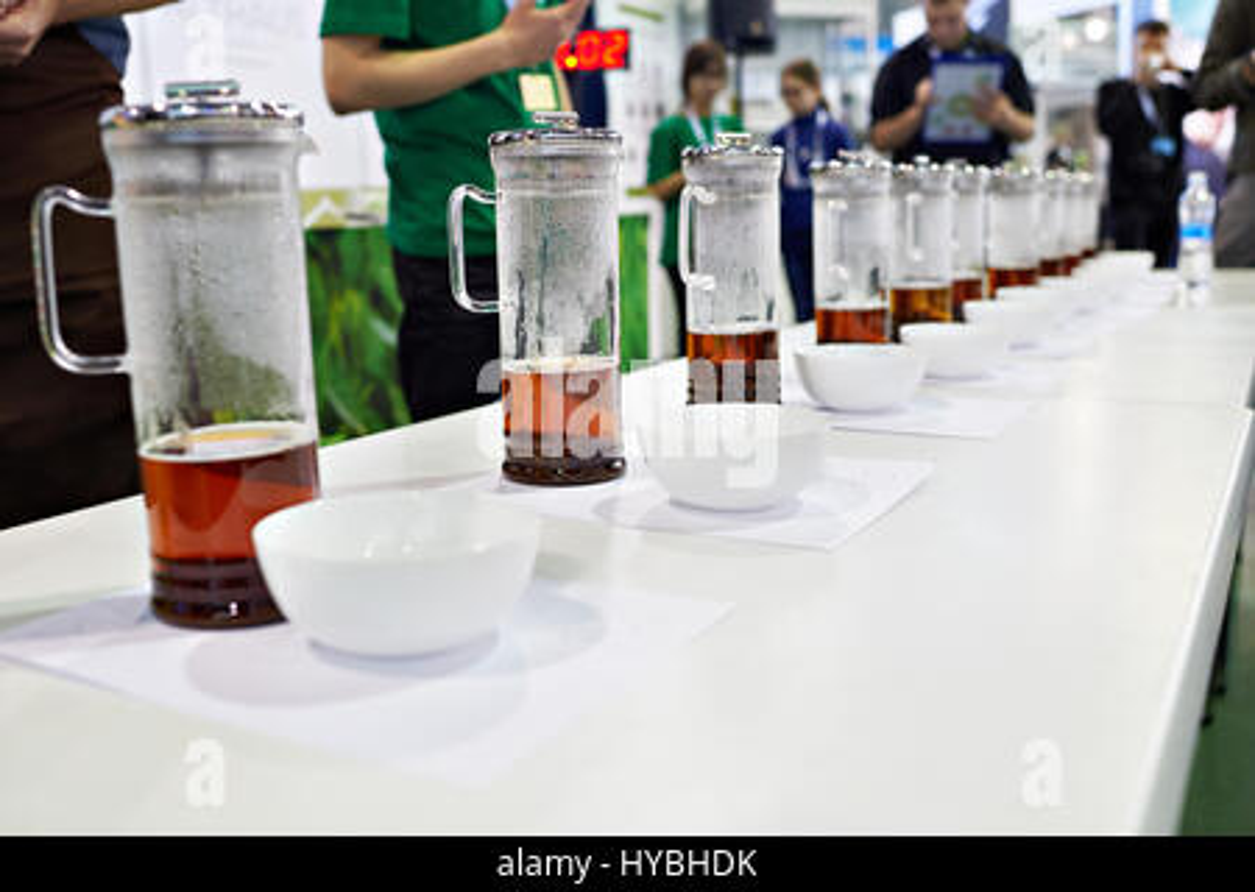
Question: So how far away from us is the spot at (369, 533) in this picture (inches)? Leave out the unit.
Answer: 36.7

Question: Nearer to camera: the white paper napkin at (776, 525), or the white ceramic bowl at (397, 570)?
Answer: white ceramic bowl

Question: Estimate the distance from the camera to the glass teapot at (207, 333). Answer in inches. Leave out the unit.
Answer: 37.2

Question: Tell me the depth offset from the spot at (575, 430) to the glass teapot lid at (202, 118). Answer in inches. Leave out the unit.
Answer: -11.8

